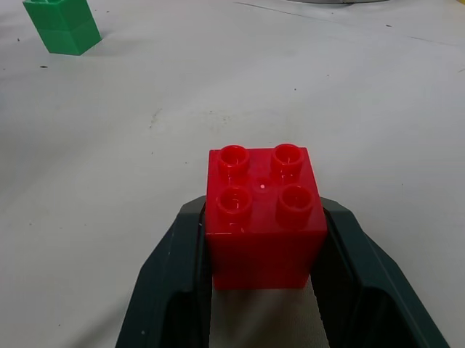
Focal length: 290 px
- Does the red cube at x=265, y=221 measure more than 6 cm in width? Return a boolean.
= false
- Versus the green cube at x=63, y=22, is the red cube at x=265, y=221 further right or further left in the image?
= right
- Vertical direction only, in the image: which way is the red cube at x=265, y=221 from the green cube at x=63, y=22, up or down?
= down
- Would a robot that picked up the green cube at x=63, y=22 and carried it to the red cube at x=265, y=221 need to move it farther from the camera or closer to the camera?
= closer
